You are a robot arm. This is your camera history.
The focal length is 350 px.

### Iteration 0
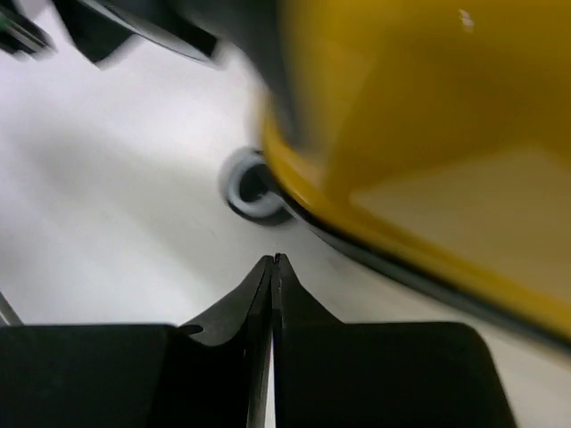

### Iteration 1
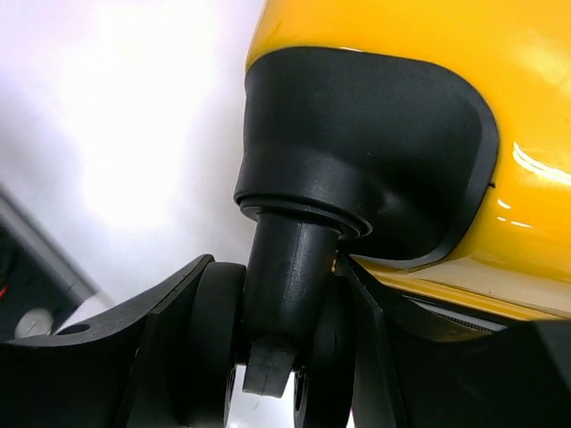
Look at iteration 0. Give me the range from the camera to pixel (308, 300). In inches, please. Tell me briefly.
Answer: Somewhere near 3.7 inches.
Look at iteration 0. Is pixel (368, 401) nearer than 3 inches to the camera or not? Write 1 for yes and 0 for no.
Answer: 1
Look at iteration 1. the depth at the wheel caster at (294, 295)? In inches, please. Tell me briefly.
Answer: About 3.9 inches from the camera.
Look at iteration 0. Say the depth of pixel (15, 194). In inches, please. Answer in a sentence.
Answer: Pixel (15, 194) sits about 14.2 inches away.
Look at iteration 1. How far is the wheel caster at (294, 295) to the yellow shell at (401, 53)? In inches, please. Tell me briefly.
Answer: Estimated: 2.9 inches.
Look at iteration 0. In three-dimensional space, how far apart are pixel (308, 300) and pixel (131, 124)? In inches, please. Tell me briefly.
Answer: Approximately 13.2 inches.
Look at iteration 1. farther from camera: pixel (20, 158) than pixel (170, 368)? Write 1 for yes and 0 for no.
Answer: 1
